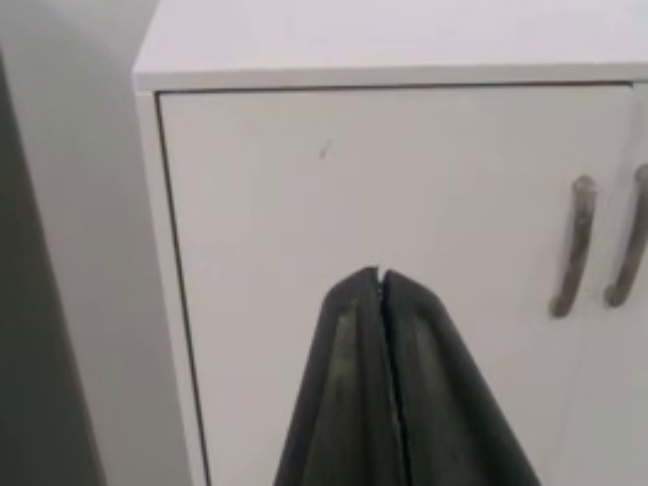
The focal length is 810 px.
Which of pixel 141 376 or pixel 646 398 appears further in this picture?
pixel 141 376

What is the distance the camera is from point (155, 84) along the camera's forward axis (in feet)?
1.342

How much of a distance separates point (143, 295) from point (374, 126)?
0.408 m

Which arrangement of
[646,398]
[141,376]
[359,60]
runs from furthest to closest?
1. [141,376]
2. [646,398]
3. [359,60]

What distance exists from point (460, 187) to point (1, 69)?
412 millimetres

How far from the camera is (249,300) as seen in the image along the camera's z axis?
467 mm

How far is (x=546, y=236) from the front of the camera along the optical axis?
0.470 m

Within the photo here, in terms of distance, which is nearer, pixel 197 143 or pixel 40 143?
pixel 197 143

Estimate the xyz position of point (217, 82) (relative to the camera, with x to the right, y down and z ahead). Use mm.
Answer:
(-54, -79, 413)

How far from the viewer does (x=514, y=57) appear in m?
0.424

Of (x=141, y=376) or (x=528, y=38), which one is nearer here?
(x=528, y=38)

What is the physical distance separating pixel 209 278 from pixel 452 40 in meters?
0.185

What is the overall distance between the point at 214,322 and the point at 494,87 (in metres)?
0.204

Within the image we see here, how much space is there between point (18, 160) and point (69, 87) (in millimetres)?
80

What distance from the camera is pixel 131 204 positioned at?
2.385 feet

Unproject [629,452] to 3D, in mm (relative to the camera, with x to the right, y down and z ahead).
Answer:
(247, 170, 637)

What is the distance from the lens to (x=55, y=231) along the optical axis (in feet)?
2.438

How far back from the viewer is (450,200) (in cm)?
45.1

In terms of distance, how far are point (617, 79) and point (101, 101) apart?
41.9 centimetres

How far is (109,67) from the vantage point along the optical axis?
66.9 cm

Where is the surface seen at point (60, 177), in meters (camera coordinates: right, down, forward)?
(-0.233, -0.056, 0.716)

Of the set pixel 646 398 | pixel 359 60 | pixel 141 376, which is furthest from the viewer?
pixel 141 376

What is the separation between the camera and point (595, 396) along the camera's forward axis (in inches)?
23.60
